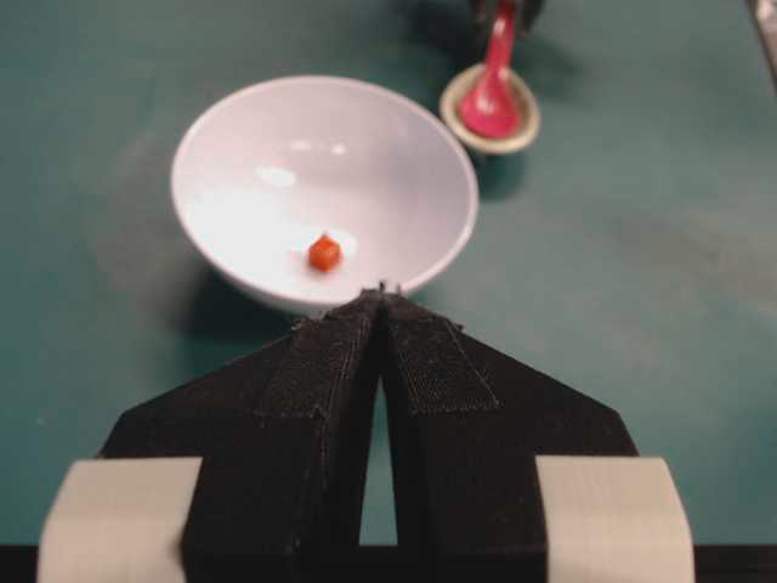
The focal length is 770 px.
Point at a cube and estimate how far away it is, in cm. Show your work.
Location: (324, 254)
Endpoints: (312, 268), (338, 242)
Size in the image = √((338 - 312)² + (268 - 242)²) = 37 px
True size ≈ 1.4 cm
Distance from the camera = focal length × true size / size in the image = 770 × 1.4 / 37 = 29.1 cm
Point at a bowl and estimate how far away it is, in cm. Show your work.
Location: (220, 159)
Endpoints: (181, 222), (467, 157)
Size in the image = √((467 - 181)² + (222 - 157)²) = 293 px
True size ≈ 11.3 cm
Distance from the camera = focal length × true size / size in the image = 770 × 11.3 / 293 = 29.7 cm
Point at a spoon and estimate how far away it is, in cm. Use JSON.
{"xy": [492, 91], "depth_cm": 36.2}
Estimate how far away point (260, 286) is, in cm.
24.0
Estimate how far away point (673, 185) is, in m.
0.372
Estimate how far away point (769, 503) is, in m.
0.270
